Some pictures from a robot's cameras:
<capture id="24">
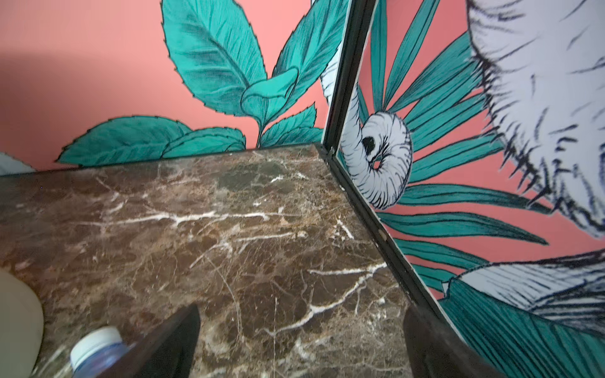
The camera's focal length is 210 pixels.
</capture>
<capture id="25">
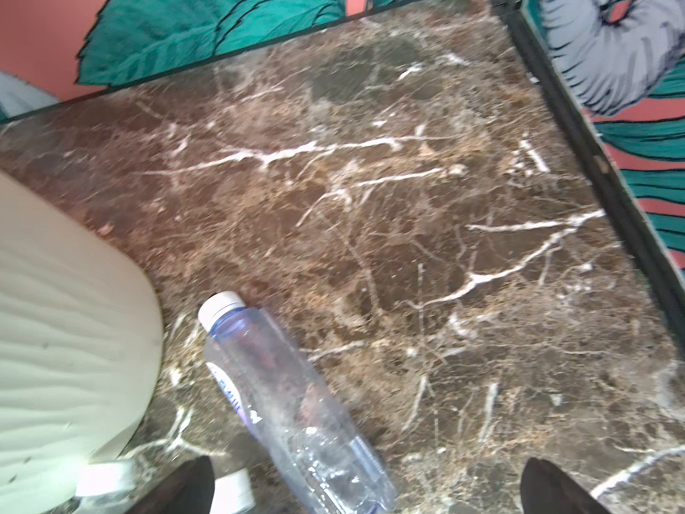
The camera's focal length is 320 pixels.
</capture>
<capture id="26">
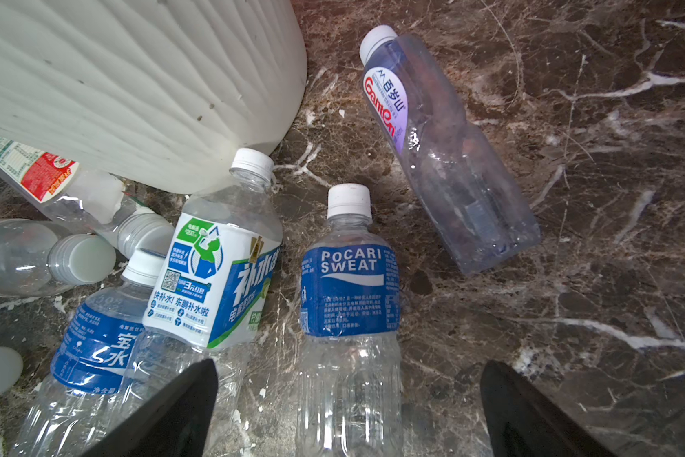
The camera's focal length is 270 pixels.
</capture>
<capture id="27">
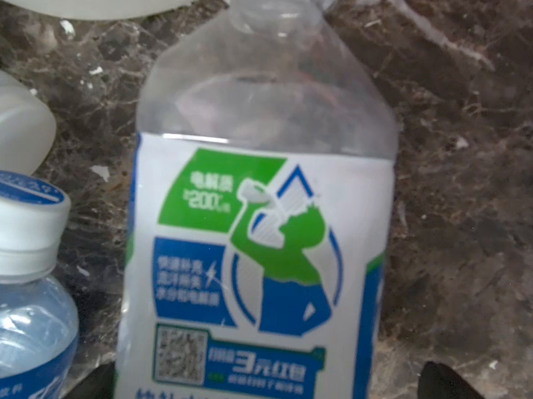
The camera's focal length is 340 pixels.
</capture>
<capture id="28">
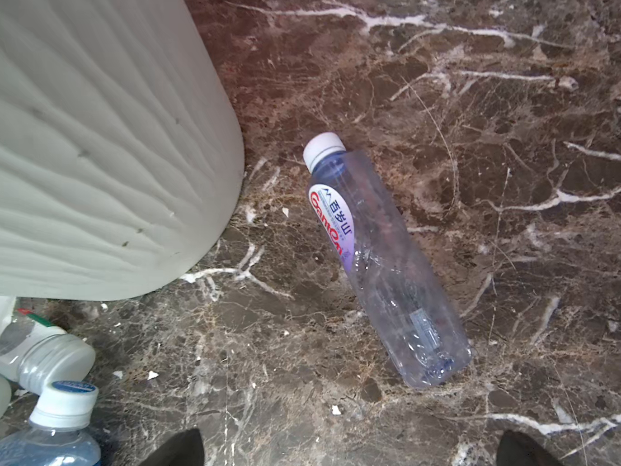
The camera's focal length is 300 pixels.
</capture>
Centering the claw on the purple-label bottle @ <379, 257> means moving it 0.9 in to the right and 0.3 in up.
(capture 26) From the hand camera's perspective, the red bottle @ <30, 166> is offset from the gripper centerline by 0.9 in up.
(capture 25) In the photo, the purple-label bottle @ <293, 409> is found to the left of the gripper.
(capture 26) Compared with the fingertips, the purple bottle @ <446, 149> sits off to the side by 2.5 in to the right.
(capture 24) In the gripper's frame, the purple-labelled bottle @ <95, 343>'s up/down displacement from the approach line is 4.0 in down.
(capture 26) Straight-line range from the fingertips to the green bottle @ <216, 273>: 4.5 in.
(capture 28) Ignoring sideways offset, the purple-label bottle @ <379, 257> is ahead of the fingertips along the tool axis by 4.8 in.
